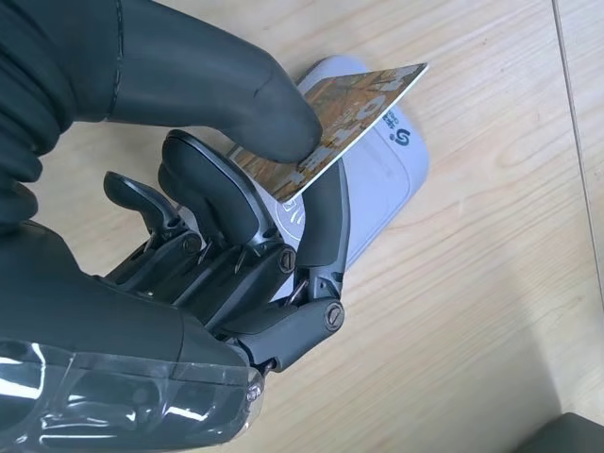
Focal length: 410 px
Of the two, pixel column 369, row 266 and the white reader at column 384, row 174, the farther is pixel column 369, row 266.
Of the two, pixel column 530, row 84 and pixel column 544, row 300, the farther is pixel column 544, row 300.
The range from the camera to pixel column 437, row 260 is 279 mm.
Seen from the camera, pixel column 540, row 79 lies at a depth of 283 mm.
